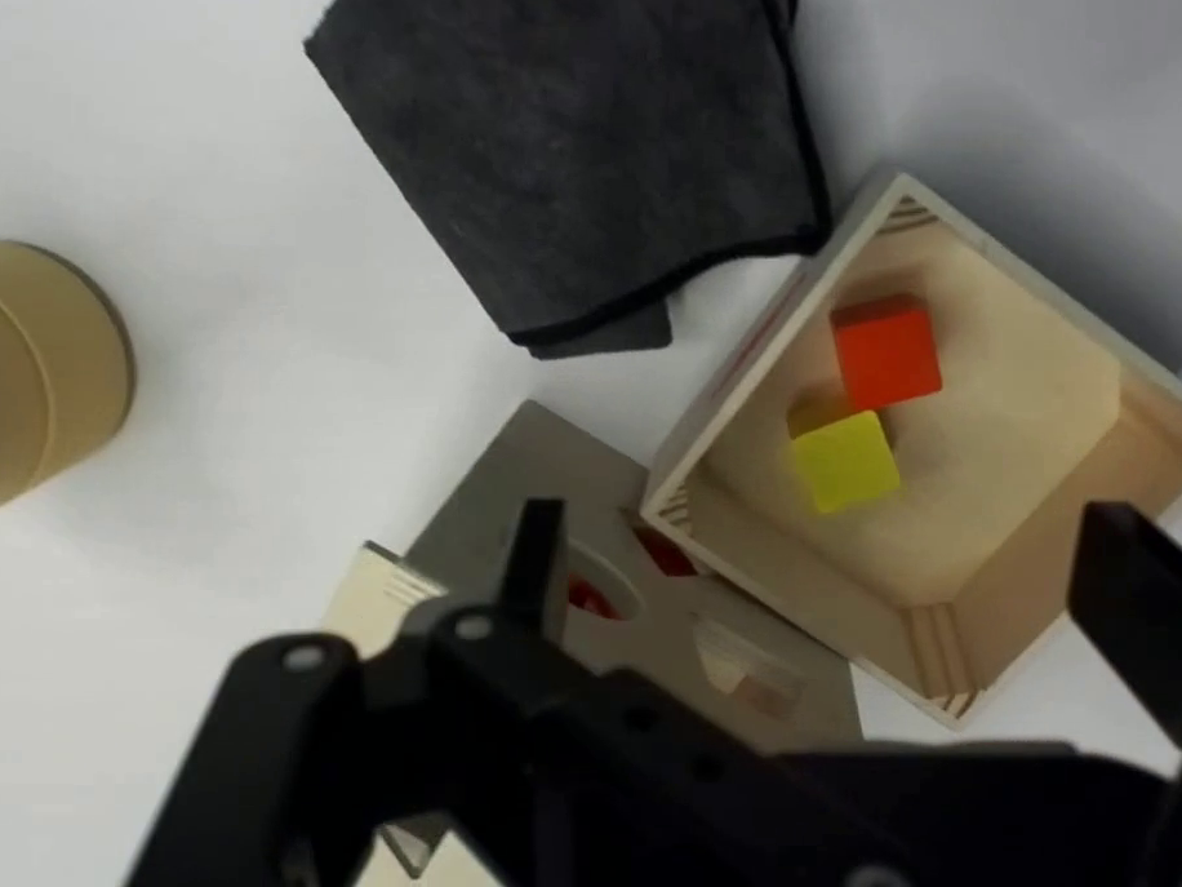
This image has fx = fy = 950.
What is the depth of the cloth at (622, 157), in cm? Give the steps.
Physical size ~ 14.1 cm
Opposite edges: (377, 157), (817, 157)
Apparent size = 817 - 377 = 440 px
Depth = focal length * physical size / apparent size = 950 * 14.1 / 440 = 30.4 cm
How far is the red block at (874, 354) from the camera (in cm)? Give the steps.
Physical size ~ 3.0 cm
Opposite edges: (839, 362), (933, 342)
Apparent size = sqrt((933 - 839)**2 + (362 - 342)**2) = 96 px
Depth = focal length * physical size / apparent size = 950 * 3.0 / 96 = 29.7 cm
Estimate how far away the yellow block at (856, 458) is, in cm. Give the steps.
Physical size ~ 3.1 cm
Opposite edges: (801, 478), (887, 448)
Apparent size = sqrt((887 - 801)**2 + (478 - 448)**2) = 91 px
Depth = focal length * physical size / apparent size = 950 * 3.1 / 91 = 32.4 cm
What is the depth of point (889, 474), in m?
0.33
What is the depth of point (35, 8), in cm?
33.7
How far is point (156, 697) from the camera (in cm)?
42.7
